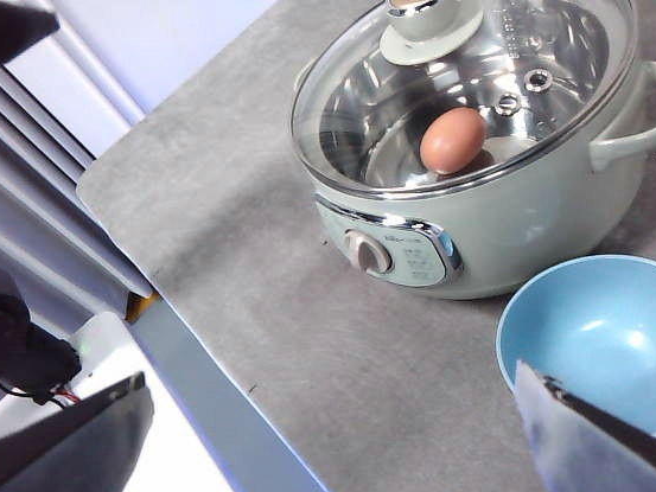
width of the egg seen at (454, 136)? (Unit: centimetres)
5.5cm
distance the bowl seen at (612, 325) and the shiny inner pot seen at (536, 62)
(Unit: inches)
8.3in
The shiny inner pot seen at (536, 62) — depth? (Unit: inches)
16.4in
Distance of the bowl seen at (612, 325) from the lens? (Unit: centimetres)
35.0cm
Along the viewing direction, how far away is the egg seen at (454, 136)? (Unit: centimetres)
40.7cm
